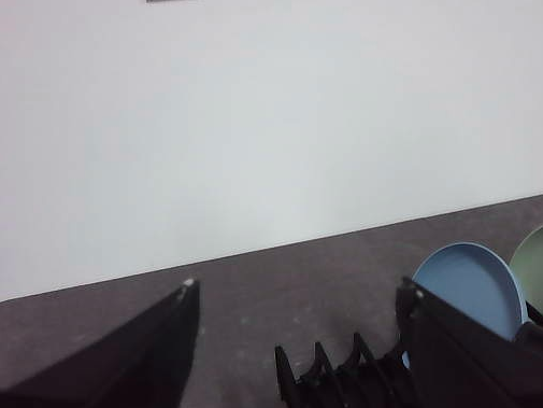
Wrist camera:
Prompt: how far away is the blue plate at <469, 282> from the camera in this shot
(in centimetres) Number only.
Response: 59.4

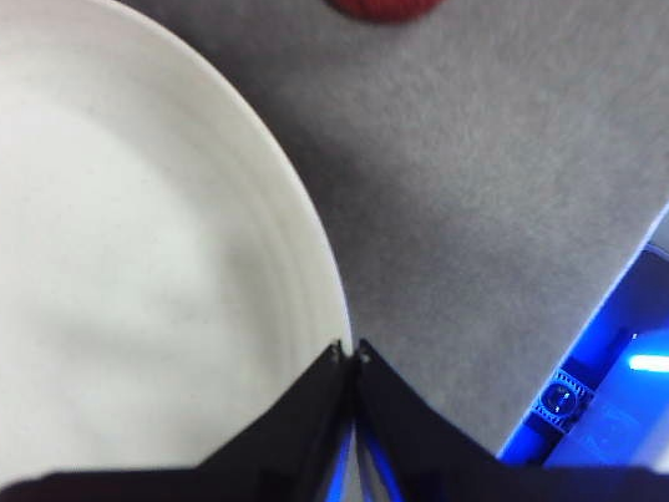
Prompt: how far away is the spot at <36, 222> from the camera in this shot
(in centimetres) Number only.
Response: 16.7

